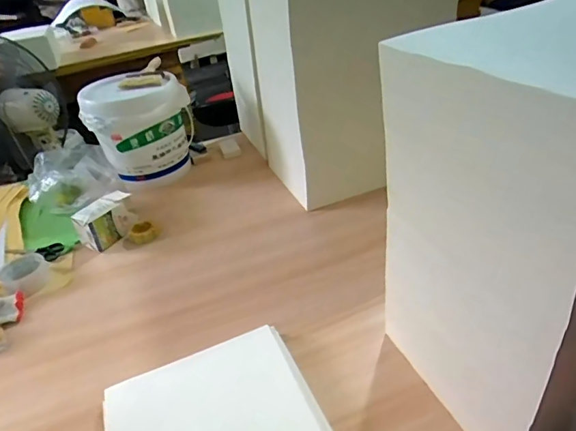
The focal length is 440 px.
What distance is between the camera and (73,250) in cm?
98.8

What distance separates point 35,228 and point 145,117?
36.8 centimetres

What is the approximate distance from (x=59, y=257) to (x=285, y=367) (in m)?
0.610

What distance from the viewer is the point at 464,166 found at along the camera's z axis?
424 millimetres

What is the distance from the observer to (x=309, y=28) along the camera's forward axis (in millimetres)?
754

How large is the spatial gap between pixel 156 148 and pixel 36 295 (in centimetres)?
43.5

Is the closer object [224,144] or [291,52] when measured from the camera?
[291,52]

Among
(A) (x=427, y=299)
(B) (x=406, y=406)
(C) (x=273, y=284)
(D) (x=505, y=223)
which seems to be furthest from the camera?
(C) (x=273, y=284)

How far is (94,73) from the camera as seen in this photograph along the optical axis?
2183 millimetres

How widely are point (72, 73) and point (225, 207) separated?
158.9 cm

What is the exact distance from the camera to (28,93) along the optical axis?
120.7 cm

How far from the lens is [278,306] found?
0.796 meters

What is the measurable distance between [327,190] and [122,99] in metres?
0.521

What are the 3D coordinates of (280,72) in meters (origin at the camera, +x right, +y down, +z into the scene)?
(-0.015, -0.303, 0.942)

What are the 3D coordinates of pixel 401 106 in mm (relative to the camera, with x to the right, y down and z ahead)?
(116, -112, 455)

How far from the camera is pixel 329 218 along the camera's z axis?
99.2 centimetres

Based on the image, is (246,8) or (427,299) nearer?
(427,299)

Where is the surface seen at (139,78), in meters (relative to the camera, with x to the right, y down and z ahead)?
(-0.372, -0.345, 1.116)

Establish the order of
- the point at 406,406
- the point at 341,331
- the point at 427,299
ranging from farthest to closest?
the point at 341,331 > the point at 406,406 > the point at 427,299

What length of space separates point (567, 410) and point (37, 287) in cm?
90.3

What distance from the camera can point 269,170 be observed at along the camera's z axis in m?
1.167

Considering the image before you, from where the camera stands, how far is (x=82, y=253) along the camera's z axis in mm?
970

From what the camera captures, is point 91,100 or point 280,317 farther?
point 91,100
